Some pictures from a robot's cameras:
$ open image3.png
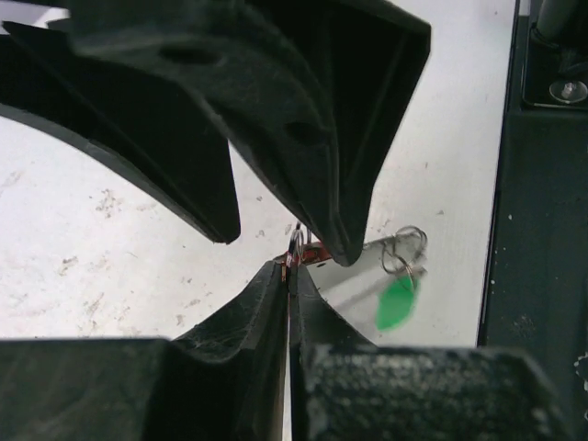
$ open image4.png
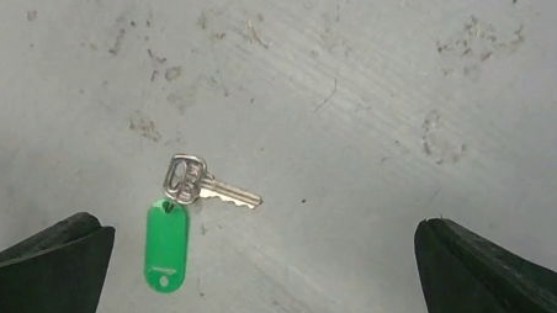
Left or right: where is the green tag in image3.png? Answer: right
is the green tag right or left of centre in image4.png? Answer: left
